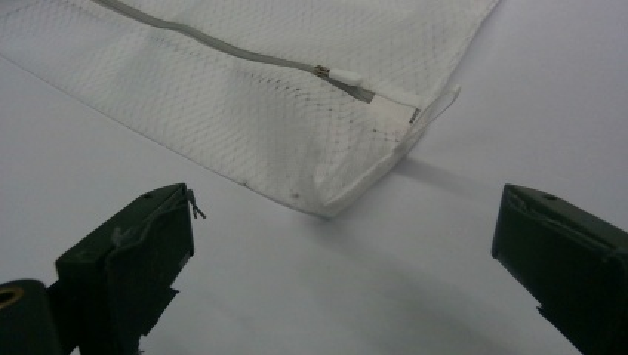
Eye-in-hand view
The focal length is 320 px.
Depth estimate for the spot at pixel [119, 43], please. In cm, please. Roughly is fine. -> Approximately 25 cm.
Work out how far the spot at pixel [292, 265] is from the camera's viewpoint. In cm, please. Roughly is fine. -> Approximately 15 cm.
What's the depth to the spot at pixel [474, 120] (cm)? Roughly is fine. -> Approximately 18 cm.
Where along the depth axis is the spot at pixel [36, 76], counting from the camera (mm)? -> Approximately 236 mm.
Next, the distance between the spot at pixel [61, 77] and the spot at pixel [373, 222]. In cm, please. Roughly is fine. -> Approximately 25 cm.
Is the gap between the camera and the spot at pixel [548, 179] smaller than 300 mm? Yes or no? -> Yes.
